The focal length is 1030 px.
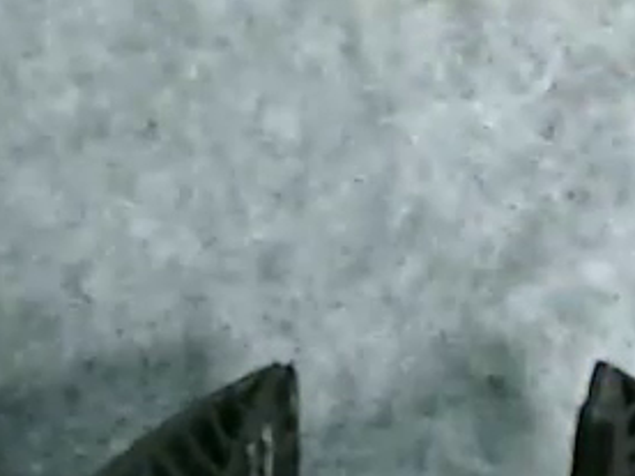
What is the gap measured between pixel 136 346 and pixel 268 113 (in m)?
0.035

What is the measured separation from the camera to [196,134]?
14.0 cm

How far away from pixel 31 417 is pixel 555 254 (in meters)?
0.071

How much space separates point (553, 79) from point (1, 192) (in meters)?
0.075

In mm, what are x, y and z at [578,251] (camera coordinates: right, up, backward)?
(34, -2, -132)

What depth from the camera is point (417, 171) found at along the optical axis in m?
0.136

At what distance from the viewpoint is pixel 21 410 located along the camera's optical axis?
5.45 inches

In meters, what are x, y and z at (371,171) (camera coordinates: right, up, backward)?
(0.007, 0.009, -0.137)

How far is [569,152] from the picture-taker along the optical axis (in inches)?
5.26

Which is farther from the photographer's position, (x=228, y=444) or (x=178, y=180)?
(x=178, y=180)

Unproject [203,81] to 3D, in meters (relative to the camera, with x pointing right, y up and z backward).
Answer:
(-0.015, 0.021, -0.141)

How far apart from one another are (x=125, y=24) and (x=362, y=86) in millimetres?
34

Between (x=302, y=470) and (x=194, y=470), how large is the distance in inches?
1.12

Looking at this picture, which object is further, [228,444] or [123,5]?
[123,5]

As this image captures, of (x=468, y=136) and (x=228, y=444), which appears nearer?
(x=228, y=444)

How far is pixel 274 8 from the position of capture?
0.463 ft

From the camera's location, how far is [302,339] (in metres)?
0.135

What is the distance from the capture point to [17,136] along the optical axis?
0.144m

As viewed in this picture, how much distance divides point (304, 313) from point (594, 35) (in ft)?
0.174

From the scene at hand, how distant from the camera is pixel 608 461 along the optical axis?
0.352 ft

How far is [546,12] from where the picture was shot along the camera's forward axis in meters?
0.136
